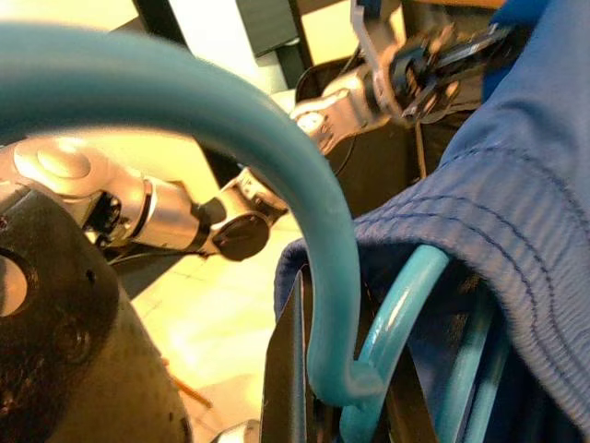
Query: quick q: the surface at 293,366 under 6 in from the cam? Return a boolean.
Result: True
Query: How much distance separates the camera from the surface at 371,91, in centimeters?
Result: It's about 36 cm away.
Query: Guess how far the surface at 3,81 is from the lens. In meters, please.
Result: That's 0.06 m.
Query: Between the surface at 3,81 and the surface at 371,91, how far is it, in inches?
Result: Around 13 in, point to point.
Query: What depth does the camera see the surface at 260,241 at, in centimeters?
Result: Maybe 44 cm.
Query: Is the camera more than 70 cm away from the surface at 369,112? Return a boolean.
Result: False
